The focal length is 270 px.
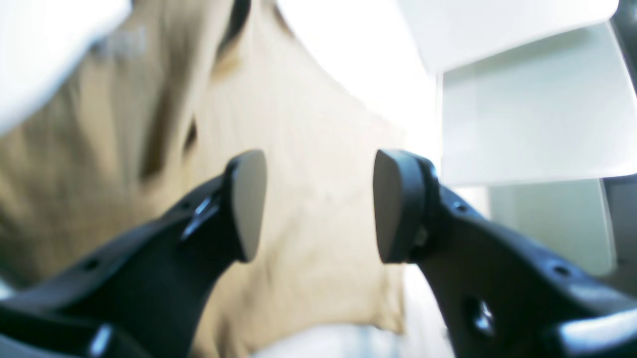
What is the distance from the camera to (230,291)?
25.8 cm

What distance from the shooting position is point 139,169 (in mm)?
217

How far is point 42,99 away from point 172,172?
0.09 m

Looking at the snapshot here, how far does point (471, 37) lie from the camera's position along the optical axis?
27.18 inches

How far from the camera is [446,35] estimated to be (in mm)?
699

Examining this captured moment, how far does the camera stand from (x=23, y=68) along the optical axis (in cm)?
16.9

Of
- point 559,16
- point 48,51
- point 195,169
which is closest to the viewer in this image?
point 48,51

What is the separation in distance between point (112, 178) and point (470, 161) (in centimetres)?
79.4

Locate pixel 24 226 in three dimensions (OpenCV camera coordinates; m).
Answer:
(-0.192, 0.029, 0.170)

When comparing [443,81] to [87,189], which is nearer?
[87,189]

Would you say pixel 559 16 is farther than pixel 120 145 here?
Yes

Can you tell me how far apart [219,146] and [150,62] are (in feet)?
0.29

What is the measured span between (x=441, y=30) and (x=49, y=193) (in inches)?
32.02

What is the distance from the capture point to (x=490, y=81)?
30.70 inches

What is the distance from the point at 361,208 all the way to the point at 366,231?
3.7 cm

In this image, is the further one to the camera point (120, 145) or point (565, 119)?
point (565, 119)

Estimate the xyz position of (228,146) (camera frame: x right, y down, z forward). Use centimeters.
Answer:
(-9.7, -3.6, 27.7)

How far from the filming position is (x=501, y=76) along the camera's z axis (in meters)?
0.77

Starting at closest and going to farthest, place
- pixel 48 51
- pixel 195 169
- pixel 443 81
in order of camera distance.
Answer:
1. pixel 48 51
2. pixel 195 169
3. pixel 443 81

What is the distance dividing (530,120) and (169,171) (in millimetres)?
851

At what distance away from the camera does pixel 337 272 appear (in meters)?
0.37

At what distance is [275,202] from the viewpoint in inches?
12.22

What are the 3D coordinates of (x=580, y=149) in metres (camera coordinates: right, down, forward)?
(0.631, -0.079, 0.656)
